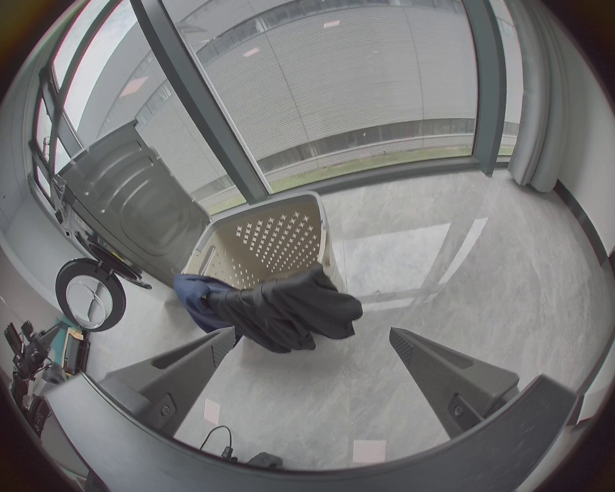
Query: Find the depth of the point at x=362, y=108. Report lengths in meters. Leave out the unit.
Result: 0.675
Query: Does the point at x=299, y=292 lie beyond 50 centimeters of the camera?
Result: nope
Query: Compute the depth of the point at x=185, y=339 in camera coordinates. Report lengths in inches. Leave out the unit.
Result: 26.0
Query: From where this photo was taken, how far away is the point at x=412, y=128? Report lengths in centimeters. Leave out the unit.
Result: 71.2
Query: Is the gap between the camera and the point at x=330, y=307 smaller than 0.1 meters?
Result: nope
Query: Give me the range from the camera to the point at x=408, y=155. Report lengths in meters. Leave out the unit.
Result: 0.843
